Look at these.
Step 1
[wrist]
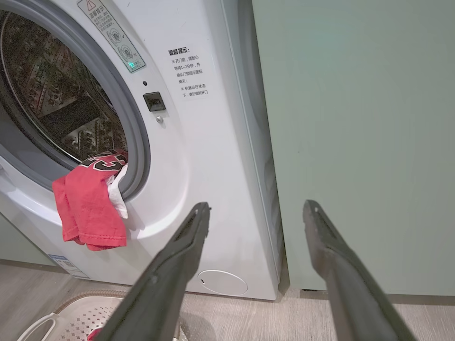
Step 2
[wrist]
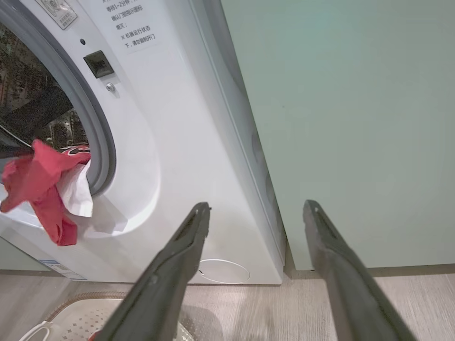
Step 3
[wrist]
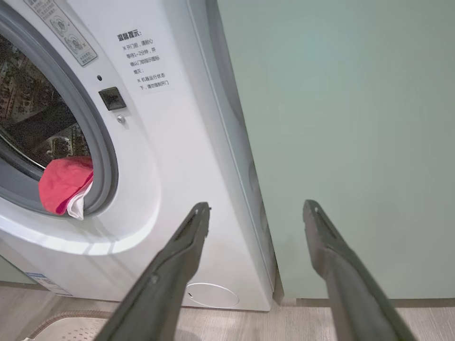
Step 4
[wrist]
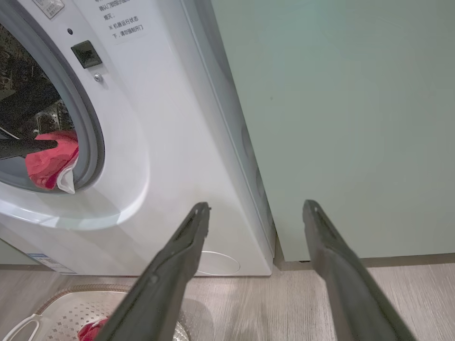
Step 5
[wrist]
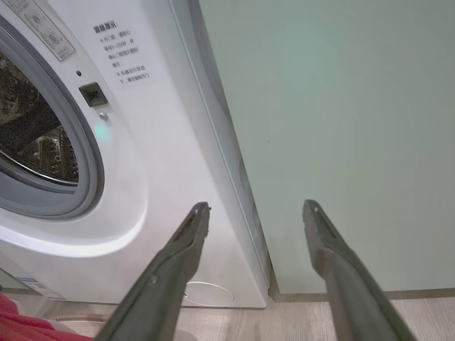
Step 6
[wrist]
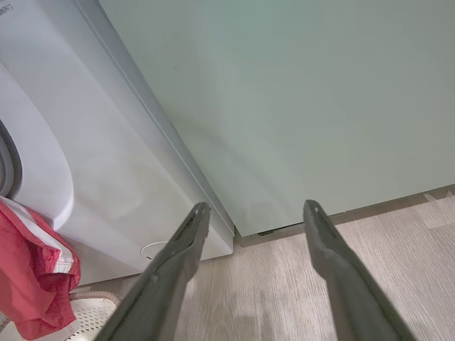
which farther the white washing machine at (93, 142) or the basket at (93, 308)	the basket
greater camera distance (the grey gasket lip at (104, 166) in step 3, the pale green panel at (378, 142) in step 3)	the grey gasket lip
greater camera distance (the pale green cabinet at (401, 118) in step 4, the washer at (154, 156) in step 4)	the washer
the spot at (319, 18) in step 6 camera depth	181 mm
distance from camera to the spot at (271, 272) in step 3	413 mm
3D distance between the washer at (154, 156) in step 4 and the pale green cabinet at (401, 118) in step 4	269 mm
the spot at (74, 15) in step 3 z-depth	214 mm
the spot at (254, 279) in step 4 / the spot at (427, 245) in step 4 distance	331 mm
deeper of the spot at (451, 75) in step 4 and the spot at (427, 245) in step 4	the spot at (427, 245) in step 4
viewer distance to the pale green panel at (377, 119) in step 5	191 mm
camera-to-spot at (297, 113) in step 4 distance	219 mm
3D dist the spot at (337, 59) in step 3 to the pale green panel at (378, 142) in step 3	89 mm
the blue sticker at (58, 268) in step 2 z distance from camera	628 mm
